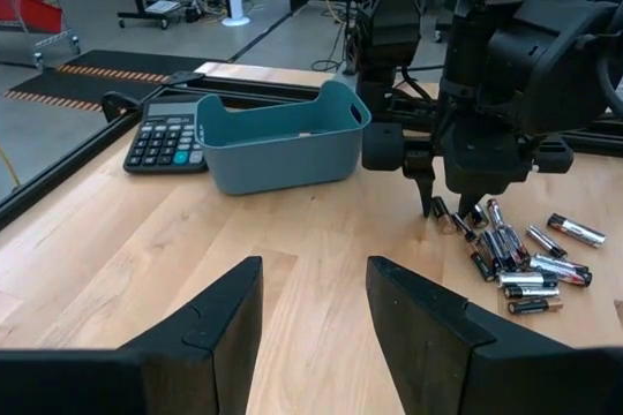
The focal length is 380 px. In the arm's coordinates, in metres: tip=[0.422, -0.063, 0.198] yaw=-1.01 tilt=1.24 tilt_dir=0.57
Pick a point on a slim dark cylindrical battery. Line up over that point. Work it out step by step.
Slim dark cylindrical battery: pixel (539, 304)
Going straight down, the gripper lands: below the picture
Offset right in the picture ~ 0.205 m
Offset up in the picture ~ 0.125 m
Picture right, in the arm's axes = (cos(yaw), sin(yaw)) = (cos(-1.01), sin(-1.01)) = (0.532, -0.847)
Picture up, in the arm's axes = (-sin(yaw), cos(yaw)) = (0.847, 0.532)
Move = offset right * picture right + offset up * picture up = 0.205 * (0.532, -0.847) + 0.125 * (0.847, 0.532) = (0.215, -0.107) m
Goal = tip + move = (0.422, -0.063) + (0.215, -0.107) = (0.637, -0.170) m
Distance to move = sqrt(0.215**2 + (-0.107)**2) = 0.240 m
Lined up already (within 0.02 m)? 0.240 >= 0.02, so no
